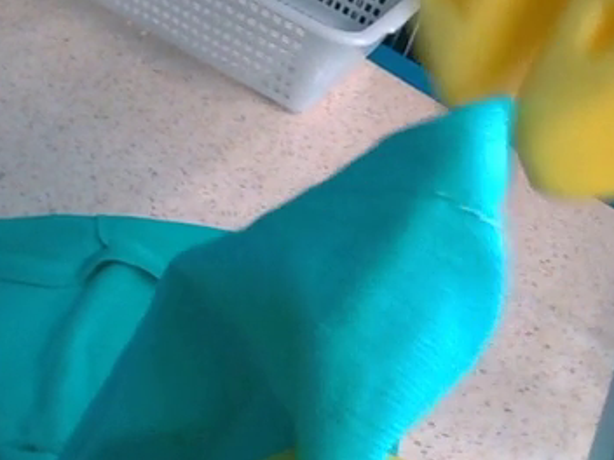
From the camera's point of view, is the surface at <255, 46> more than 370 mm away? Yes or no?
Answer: yes
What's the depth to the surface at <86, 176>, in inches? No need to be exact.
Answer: Estimated at 19 in.
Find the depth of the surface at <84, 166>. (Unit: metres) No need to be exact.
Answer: The camera is 0.48 m from the surface at <84, 166>.
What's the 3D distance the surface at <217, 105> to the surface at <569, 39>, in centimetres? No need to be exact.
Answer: Somewhere around 53 cm.
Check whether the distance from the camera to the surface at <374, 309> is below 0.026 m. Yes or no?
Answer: no
